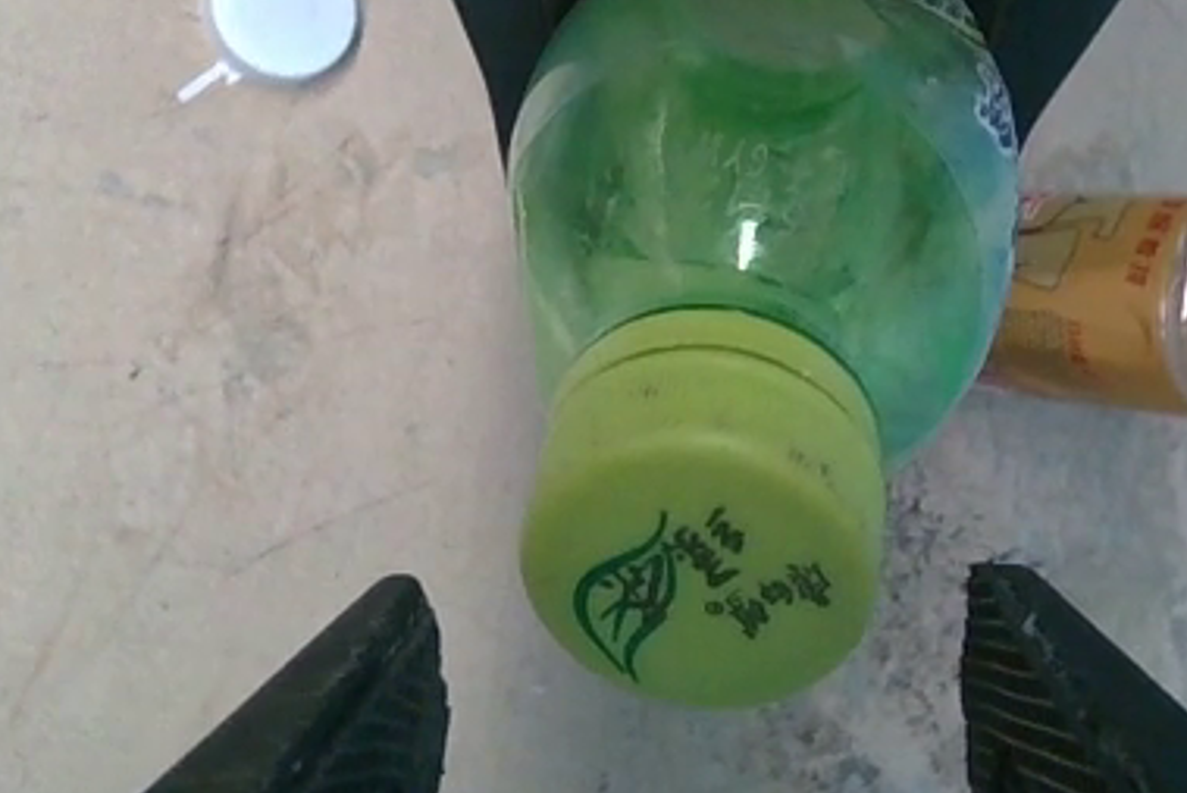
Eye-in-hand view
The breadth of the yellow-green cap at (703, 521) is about 0.03 m.
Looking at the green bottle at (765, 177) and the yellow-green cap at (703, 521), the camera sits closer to the yellow-green cap.
